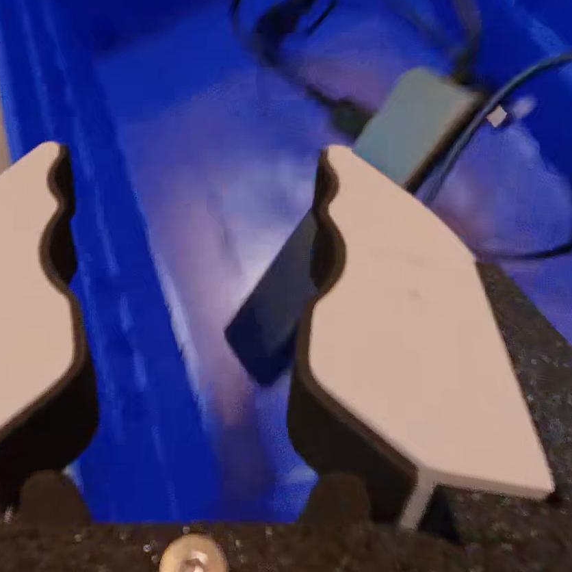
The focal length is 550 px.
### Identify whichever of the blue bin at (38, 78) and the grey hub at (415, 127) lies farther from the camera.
The blue bin.

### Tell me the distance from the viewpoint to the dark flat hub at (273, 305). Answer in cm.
Approx. 21.1 cm.

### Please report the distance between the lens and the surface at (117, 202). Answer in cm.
Approx. 25.2 cm.

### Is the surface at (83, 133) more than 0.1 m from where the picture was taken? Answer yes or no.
Yes.

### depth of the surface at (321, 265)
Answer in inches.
Approx. 4.2 in.

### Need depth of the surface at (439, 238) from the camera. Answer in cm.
Approx. 10.0 cm.

